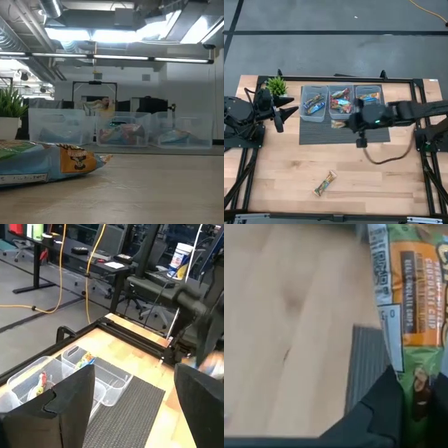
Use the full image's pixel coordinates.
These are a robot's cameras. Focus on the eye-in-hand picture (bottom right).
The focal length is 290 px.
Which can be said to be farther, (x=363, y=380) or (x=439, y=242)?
(x=363, y=380)

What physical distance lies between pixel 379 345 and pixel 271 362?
0.513ft

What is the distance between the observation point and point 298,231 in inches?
21.60

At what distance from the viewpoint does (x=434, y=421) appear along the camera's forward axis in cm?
8.1

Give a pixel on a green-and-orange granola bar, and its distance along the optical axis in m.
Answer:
(410, 278), 0.084 m

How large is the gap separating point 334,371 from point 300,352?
55 mm

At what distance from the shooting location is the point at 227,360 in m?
0.408

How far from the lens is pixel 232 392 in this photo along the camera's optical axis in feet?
1.267

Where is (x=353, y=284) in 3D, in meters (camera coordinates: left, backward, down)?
(-0.032, -0.498, -0.088)

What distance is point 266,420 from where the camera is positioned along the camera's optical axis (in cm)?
37.2

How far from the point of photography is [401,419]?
76 millimetres

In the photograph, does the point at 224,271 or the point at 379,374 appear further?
the point at 224,271

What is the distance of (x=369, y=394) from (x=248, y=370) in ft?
1.139

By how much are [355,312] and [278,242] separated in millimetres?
191

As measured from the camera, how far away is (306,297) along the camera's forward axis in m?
0.474

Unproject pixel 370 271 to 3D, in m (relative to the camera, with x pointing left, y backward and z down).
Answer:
(-0.063, -0.518, -0.117)

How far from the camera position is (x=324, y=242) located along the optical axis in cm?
54.2

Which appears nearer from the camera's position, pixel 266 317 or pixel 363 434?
pixel 363 434
